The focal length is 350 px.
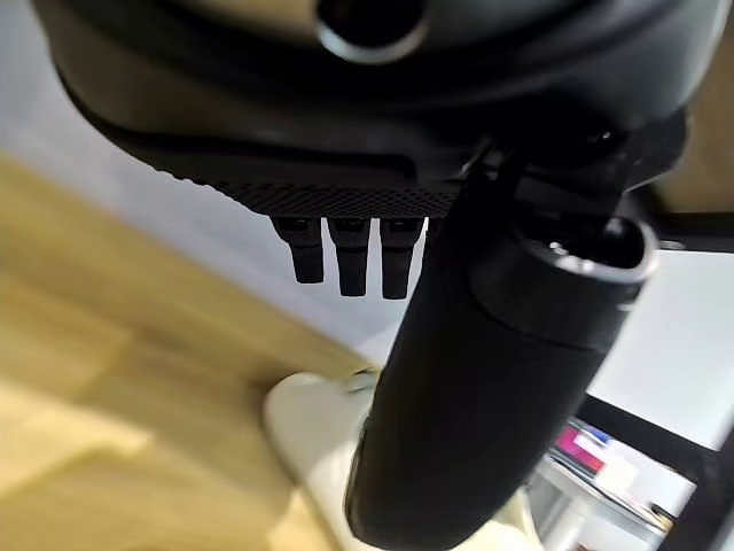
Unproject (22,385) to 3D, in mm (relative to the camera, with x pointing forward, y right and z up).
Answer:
(154, -161, -42)

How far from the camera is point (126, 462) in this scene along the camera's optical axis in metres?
0.155

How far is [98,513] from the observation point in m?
0.132

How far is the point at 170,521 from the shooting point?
0.145 meters

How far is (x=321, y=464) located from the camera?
0.214 meters

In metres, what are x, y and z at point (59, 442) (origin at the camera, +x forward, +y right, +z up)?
(0.143, -0.134, -0.063)

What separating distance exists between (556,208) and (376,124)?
0.030 m

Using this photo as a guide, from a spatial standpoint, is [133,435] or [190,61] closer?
[190,61]

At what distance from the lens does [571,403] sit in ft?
0.219

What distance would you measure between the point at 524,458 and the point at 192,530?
0.492ft

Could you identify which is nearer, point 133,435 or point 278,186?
point 278,186

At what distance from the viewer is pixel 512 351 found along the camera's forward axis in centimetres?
6.1

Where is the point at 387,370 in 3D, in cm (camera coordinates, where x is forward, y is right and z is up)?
(8.3, 0.1, -1.9)

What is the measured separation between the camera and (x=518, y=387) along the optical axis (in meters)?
0.064

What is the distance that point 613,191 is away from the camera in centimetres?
5.4

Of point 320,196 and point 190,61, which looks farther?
point 320,196

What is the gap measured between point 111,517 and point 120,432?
4.3cm

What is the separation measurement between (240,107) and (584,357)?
2.70 inches

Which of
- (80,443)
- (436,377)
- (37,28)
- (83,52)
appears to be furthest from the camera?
(37,28)

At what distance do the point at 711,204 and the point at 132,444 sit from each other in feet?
1.412

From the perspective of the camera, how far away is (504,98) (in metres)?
0.046

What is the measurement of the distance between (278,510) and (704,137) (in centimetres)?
37.6

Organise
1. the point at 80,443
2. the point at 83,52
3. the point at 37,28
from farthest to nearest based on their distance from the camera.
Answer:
the point at 37,28, the point at 80,443, the point at 83,52
